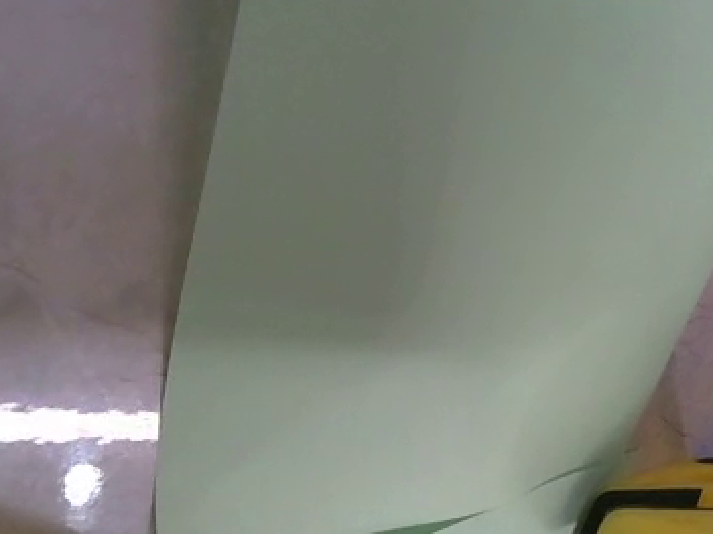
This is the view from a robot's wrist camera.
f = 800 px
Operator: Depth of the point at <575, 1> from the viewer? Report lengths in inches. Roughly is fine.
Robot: 4 in.
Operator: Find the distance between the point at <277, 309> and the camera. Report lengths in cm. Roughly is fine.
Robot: 9 cm.
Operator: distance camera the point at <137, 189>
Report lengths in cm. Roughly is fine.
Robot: 8 cm.
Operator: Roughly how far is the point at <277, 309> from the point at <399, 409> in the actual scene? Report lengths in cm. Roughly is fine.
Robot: 3 cm.
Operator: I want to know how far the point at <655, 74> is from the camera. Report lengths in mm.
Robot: 118 mm.
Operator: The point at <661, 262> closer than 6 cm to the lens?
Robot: No.
